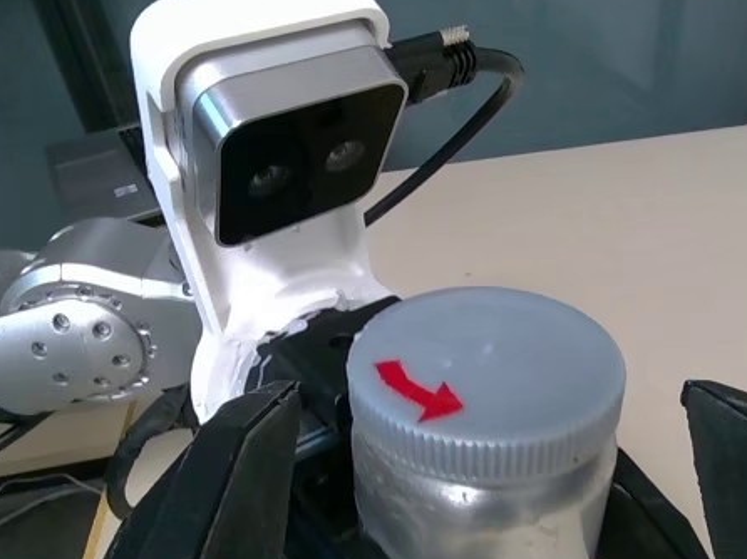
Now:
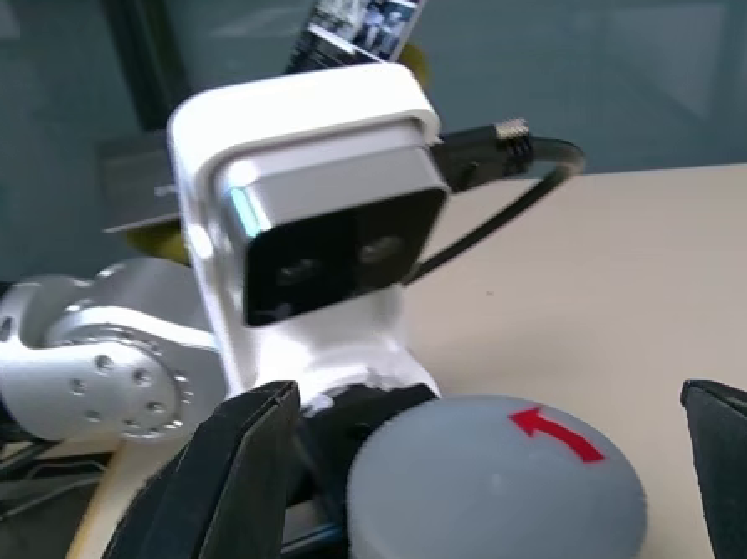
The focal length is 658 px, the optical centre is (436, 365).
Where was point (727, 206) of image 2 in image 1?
[678, 172]
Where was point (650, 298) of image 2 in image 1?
[610, 265]
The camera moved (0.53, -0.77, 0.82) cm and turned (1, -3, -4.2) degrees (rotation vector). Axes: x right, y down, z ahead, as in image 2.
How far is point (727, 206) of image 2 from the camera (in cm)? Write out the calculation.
Match in image 1: (678, 172)
Lens distortion: small
Without the rotation = (678, 172) rotated by (-1, 3, 4.2) degrees = (730, 200)
Parallax in y = 200 - 206 = -6 px, too small to triangulate
Depth by eye ≈ 61.4 cm
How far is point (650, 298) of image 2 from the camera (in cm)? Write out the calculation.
Match in image 1: (610, 265)
Lens distortion: small
Without the rotation = (610, 265) rotated by (-1, 3, 4.2) degrees = (654, 290)
Parallax in y = 290 - 298 = -8 px, too small to triangulate
Depth by eye ≈ 48.8 cm
